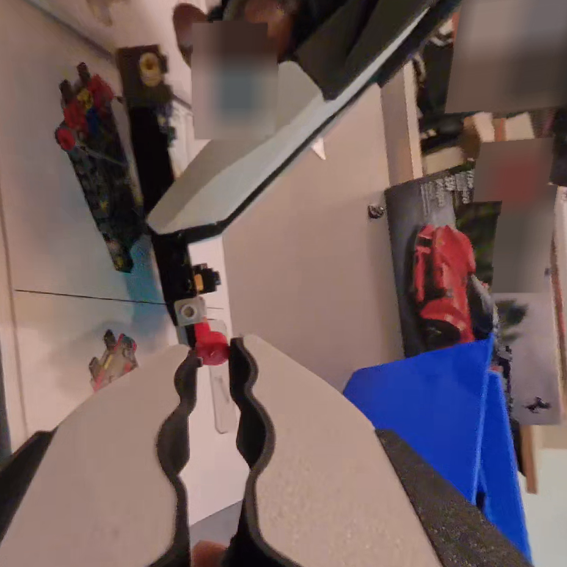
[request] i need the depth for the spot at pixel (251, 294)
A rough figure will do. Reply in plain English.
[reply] The camera is 11 inches from the spot at pixel (251, 294).
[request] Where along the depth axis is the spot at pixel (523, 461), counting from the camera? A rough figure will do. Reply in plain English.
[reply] Close to 66 inches.
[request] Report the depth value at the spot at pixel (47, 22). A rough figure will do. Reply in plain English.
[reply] Somewhere near 7 inches.
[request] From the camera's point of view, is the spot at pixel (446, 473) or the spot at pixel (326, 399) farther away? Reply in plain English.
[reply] I'd go with the spot at pixel (446, 473).
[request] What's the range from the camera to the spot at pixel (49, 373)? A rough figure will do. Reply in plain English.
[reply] About 6 inches.
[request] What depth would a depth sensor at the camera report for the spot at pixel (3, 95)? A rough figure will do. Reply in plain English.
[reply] The spot at pixel (3, 95) sits about 6 inches away.
